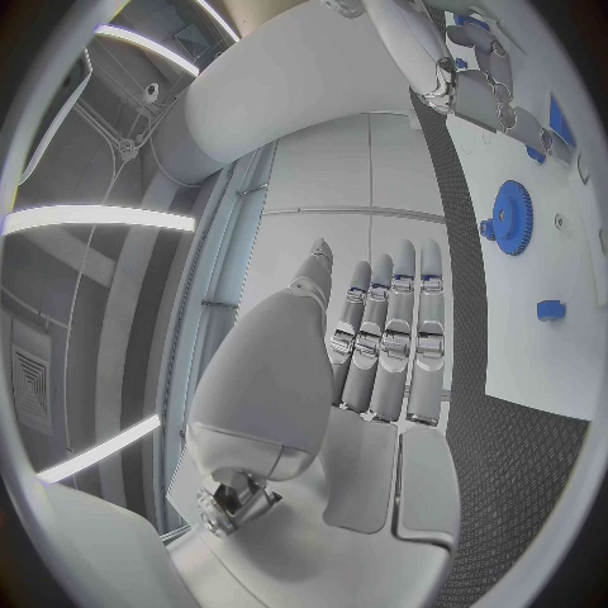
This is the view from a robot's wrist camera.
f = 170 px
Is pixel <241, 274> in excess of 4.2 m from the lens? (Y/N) N
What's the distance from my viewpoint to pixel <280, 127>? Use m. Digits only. 1.24
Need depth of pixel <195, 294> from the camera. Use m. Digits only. 1.73
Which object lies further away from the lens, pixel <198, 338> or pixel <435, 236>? pixel <198, 338>
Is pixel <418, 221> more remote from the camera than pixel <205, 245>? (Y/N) N
